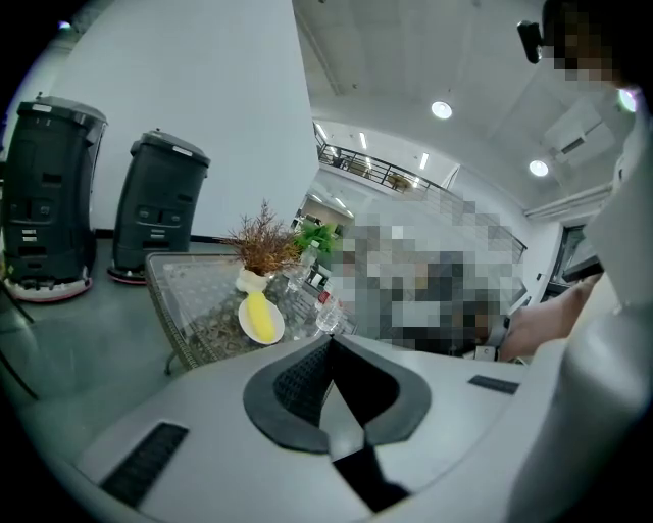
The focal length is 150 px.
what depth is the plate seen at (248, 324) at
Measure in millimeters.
344 millimeters
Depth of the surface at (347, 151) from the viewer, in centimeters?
458.3 centimeters
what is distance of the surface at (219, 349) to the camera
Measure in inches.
10.3 inches
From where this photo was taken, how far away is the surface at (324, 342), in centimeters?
9.5 centimeters
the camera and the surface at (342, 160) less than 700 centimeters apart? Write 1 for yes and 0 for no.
1
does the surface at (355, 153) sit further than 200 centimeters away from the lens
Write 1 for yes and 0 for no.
1
